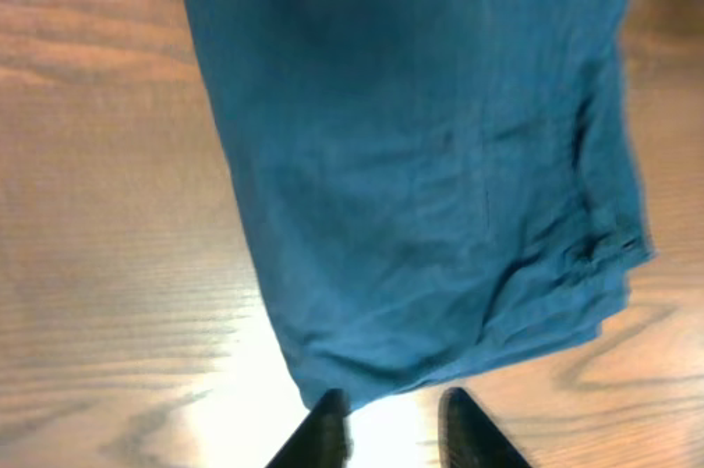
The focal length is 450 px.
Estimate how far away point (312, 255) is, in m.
0.27
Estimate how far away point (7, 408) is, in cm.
25.5
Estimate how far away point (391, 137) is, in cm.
27.6
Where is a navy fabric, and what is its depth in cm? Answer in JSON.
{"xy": [418, 113], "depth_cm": 27.8}
